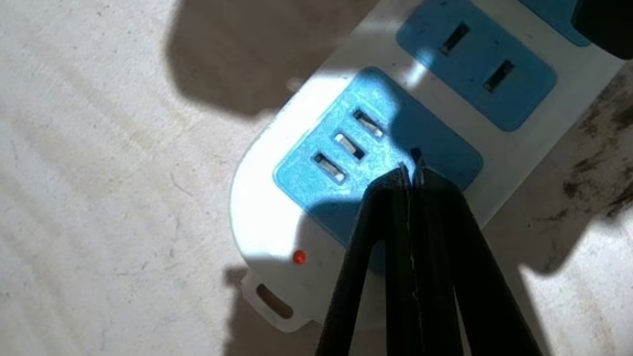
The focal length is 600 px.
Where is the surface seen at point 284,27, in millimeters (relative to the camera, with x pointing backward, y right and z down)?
(-173, -9, -42)

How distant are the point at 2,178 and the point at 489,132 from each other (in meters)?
0.136

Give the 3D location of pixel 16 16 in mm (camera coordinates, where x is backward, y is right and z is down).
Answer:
(-185, -88, -47)

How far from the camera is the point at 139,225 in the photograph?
17.2cm

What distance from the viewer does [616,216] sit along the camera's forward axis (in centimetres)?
14.9

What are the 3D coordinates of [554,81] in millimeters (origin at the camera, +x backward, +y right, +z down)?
(-137, 55, -22)

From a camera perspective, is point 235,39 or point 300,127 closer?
point 300,127

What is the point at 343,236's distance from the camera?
0.139 m

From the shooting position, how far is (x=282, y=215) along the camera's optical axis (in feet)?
0.483

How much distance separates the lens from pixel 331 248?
0.467 ft

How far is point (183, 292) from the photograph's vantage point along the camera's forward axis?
16.8 cm

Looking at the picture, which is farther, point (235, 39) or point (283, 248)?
point (235, 39)

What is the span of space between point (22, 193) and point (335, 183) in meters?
0.095

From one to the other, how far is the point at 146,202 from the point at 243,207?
1.45 inches

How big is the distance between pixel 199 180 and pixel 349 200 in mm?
52

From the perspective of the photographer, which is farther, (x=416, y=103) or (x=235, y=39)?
(x=235, y=39)

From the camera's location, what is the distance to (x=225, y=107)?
0.174 meters

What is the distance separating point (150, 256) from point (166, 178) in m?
0.022

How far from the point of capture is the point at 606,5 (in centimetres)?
9.1

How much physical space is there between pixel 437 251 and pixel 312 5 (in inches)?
3.84

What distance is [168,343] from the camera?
0.546 feet
